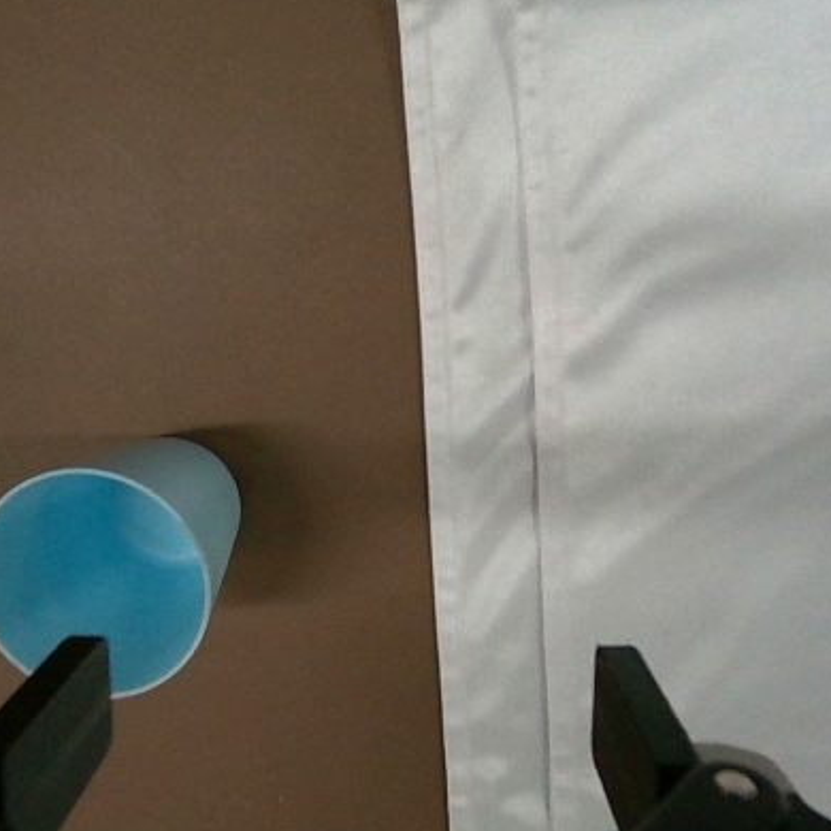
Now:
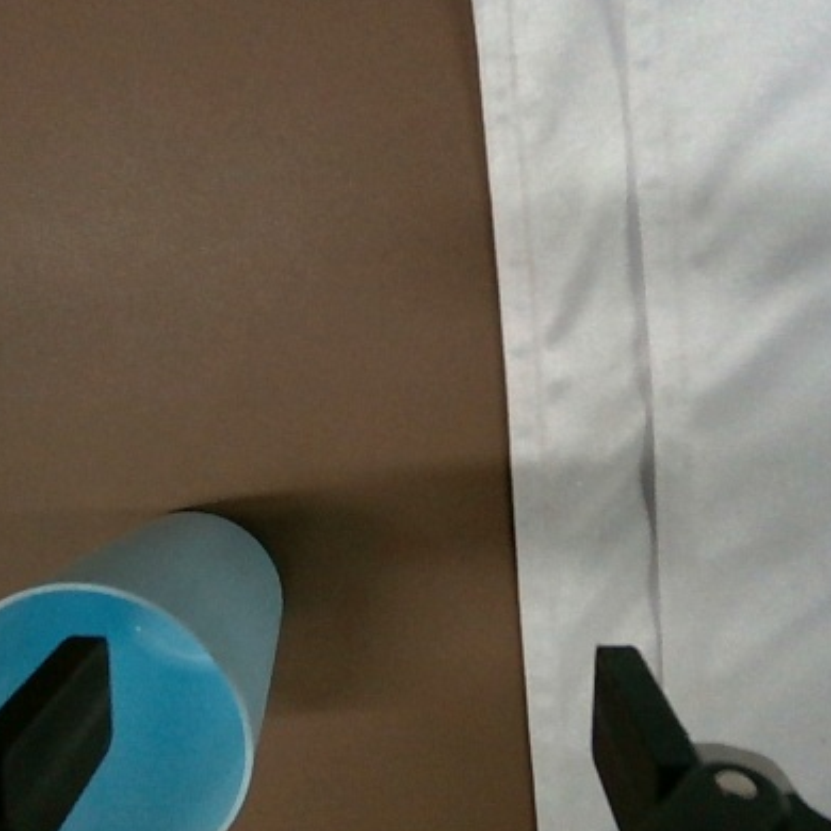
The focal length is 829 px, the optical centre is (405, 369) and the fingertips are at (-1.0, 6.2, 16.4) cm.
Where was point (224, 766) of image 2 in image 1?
[190, 617]
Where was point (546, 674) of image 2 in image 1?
[450, 575]
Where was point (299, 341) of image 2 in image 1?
[259, 302]
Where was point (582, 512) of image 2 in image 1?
[480, 443]
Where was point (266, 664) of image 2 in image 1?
[224, 545]
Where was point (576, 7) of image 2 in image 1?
[480, 47]
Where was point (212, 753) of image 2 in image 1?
[181, 610]
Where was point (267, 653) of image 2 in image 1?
[227, 542]
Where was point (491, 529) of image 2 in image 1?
[408, 456]
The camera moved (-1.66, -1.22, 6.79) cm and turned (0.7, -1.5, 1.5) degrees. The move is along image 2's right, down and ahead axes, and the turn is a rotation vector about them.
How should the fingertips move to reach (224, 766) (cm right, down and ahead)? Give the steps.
Match in image 1: (190, 617)
Lens distortion: small
Without the rotation = (190, 617) rotated by (-0.7, 1.5, -1.5) degrees = (219, 632)
Parallax in y = 632 − 766 = -134 px
Pixels from centre = 632 − 369 = 263 px
Depth = (focal length × move down − pixels from centre × move ahead) ÷ parallax = (829 × (-1.22) − 263 × 6.79) ÷ (-134) = (-1011.38 − 1785.77) ÷ (-134) = -2797.15 ÷ (-134) = 20.9 cm
Right of the camera = (x − centre x) × depth ÷ focal length = (224 − 405) × 20.9 ÷ 829 = -4.6 cm
Down from the camera = (y − centre y) × depth ÷ focal length = (766 − 369) × 20.9 ÷ 829 = 10.0 cm
Offset = (right, down, depth) − fingertips = (-4.6, 10.0, 20.9) − (-1.0, 6.2, 16.4) = (-3.6, 3.8, 4.5) cm
Between the fingers? no
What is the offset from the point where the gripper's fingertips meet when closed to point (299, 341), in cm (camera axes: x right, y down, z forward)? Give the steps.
Match in image 1: (259, 302)
Lens distortion: small
Without the rotation = (259, 302) rotated by (-0.7, 1.5, -1.5) degrees = (280, 316)
Parallax in y = 316 − 341 = -25 px
Pixels from centre = 316 − 369 = -53 px
Depth = (focal length × move down − pixels from centre × move ahead) ÷ parallax = (829 × (-1.22) − (-53) × 6.79) ÷ (-25) = (-1011.38 − (-359.87)) ÷ (-25) = -651.51 ÷ (-25) = 26.1 cm
Right of the camera = (x − centre x) × depth ÷ focal length = (299 − 405) × 26.1 ÷ 829 = -3.3 cm
Down from the camera = (y − centre y) × depth ÷ focal length = (341 − 369) × 26.1 ÷ 829 = -0.9 cm
Offset = (right, down, depth) − fingertips = (-3.3, -0.9, 26.1) − (-1.0, 6.2, 16.4) = (-2.3, -7.1, 9.7) cm
Between the fingers? no
